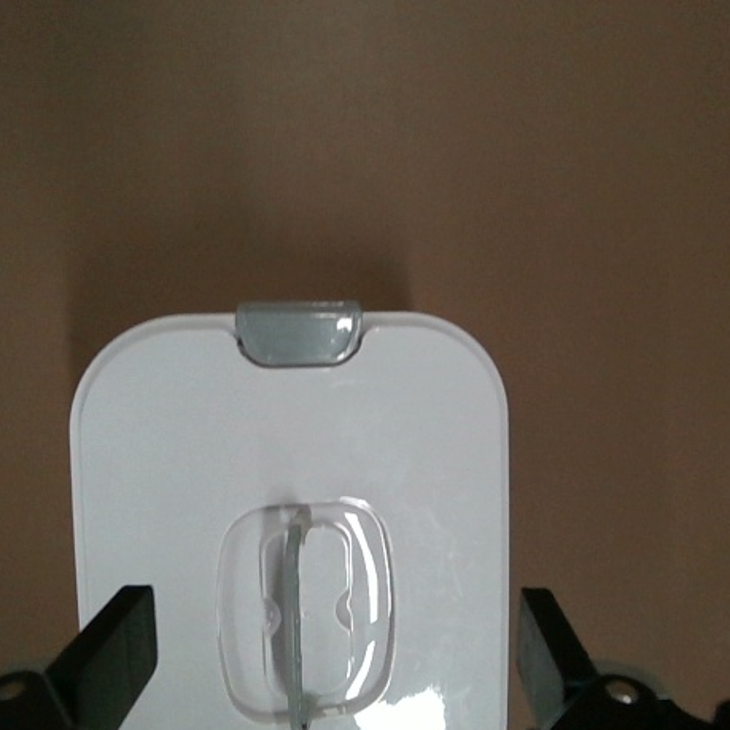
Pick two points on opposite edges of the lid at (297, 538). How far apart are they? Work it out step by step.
True size ≈ 23.6 cm
Opposite edges: (73, 538), (508, 538)
Size in pixels = 508 - 73 = 435 px
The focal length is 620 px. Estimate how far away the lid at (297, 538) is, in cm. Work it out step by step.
Distance from the camera = focal length · true size / size in pixels = 620 · 23.6 / 435 = 33.6 cm
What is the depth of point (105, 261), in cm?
44.7
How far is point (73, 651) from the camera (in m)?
0.119
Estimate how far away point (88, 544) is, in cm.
31.4
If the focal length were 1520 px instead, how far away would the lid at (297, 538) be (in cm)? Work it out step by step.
Distance from the camera = focal length · true size / size in pixels = 1520 · 23.6 / 435 = 82.5 cm
